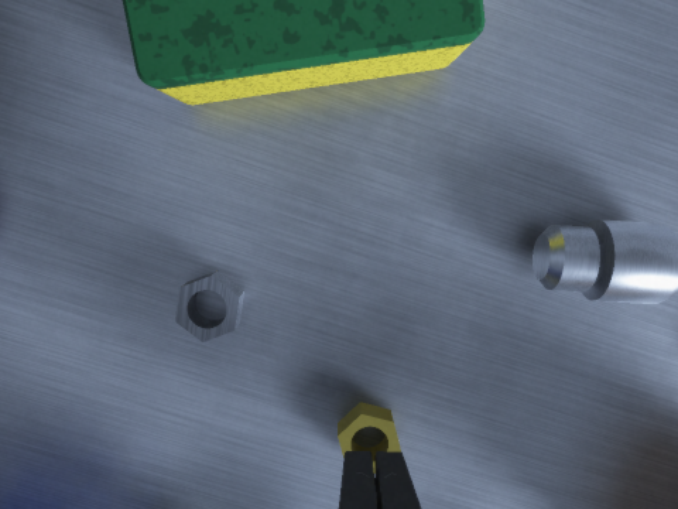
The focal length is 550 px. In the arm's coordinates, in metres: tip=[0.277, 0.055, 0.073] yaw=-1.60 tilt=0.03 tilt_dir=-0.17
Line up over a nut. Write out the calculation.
Nut: at (367, 419)
Going straight down, the gripper lands at: (366, 441)
Gap right in the image ~ 0.000 m
Gap up in the image ~ 0.011 m
Image right, in the arm's axes = (cos(yaw), sin(yaw)) = (cos(-1.60), sin(-1.60)) = (-0.029, -1.000)
Image up, in the arm's axes = (-sin(yaw), cos(yaw)) = (1.000, -0.029)
Move = gap right * image right + gap up * image up = 0.000 * (-0.029, -1.000) + 0.011 * (1.000, -0.029) = (0.011, 0.000) m
Goal = tip + move = (0.277, 0.055) + (0.011, 0.000) = (0.288, 0.055) m
Distance to move = sqrt(0.011**2 + 0.000**2) = 0.011 m
Already lined up (within 0.02 m)? 0.011 < 0.02, so yes
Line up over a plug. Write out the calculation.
Plug: at (615, 260)
Going straight down, the gripper lands at: (366, 441)
Gap right in the image ~ 0.058 m
Gap up in the image ~ 0.058 m
Image right, in the arm's axes = (cos(yaw), sin(yaw)) = (cos(-1.60), sin(-1.60)) = (-0.029, -1.000)
Image up, in the arm's axes = (-sin(yaw), cos(yaw)) = (1.000, -0.029)
Move = gap right * image right + gap up * image up = 0.058 * (-0.029, -1.000) + 0.058 * (1.000, -0.029) = (0.056, -0.060) m
Goal = tip + move = (0.277, 0.055) + (0.056, -0.060) = (0.333, -0.005) m
Distance to move = sqrt(0.056**2 + (-0.060)**2) = 0.082 m
Already lined up (within 0.02 m)? 0.082 >= 0.02, so no
